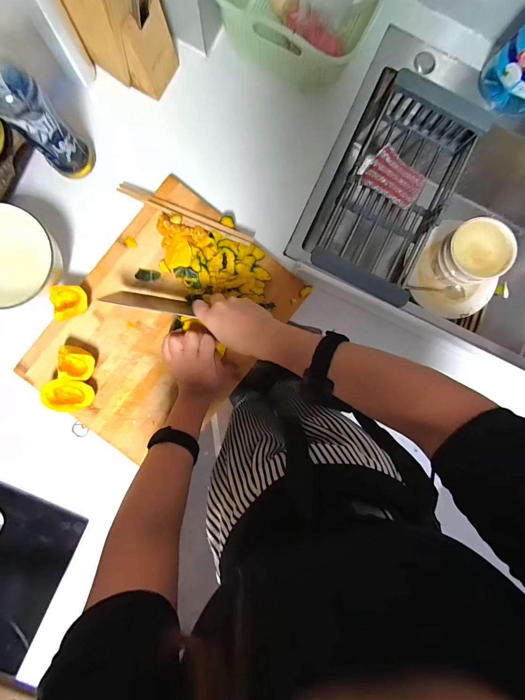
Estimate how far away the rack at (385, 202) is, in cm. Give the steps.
Endpoints: (441, 86), (349, 283)
True size ~ 42.7 cm
Size in the image = sqrt((441 - 349)**2 + (283 - 86)**2) = 217 px
Focal length ~ 320 px
Depth = focal length * true size / size in the image = 320 * 42.7 / 217 = 63.0 cm
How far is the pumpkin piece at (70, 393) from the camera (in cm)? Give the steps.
Endpoints: (40, 391), (93, 401)
True size ~ 8.6 cm
Size in the image = sqrt((93 - 40)**2 + (401 - 391)**2) = 54 px
Depth = focal length * true size / size in the image = 320 * 8.6 / 54 = 51.0 cm
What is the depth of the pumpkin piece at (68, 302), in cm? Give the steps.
Endpoints: (50, 300), (88, 300)
True size ~ 6.1 cm
Size in the image = 88 - 50 = 38 px
Depth = focal length * true size / size in the image = 320 * 6.1 / 38 = 51.4 cm
